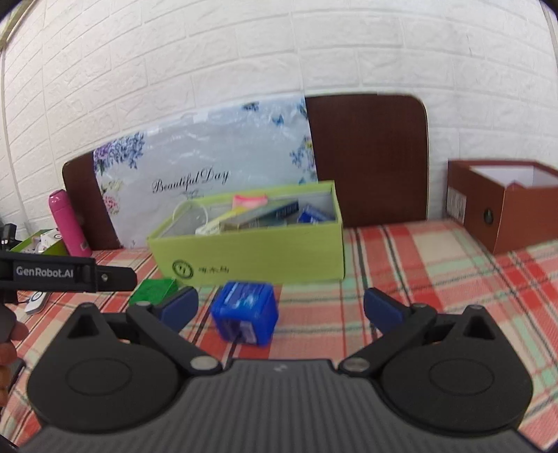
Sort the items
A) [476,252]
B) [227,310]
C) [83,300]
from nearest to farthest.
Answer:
1. [227,310]
2. [476,252]
3. [83,300]

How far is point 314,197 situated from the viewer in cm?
44.3

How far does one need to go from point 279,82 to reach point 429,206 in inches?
14.58

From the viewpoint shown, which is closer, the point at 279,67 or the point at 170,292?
the point at 170,292

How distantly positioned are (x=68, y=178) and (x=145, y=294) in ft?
1.503

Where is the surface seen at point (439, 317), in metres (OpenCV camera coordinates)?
(0.058, 0.033, 0.078)

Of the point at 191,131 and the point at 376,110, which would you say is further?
the point at 191,131

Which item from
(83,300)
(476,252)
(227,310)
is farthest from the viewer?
(83,300)

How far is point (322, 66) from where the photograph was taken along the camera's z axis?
0.379m

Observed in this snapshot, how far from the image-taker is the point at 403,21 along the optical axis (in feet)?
1.038

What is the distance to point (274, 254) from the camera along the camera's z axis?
322 mm

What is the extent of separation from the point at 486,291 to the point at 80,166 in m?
0.823

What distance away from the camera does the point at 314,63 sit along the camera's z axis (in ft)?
1.242

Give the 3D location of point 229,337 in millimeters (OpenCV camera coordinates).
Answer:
(-56, 121, 261)

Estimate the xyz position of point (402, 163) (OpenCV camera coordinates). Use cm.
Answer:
(21.5, -11.0, 40.9)

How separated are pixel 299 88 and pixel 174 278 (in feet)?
1.223

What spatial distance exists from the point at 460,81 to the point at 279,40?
346 mm

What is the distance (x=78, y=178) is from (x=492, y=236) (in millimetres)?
857

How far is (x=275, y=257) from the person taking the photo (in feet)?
1.063

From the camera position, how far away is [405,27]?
0.321 metres

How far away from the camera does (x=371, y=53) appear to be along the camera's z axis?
35.6 centimetres

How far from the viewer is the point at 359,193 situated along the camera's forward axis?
442 millimetres

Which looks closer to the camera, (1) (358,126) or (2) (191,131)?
(1) (358,126)
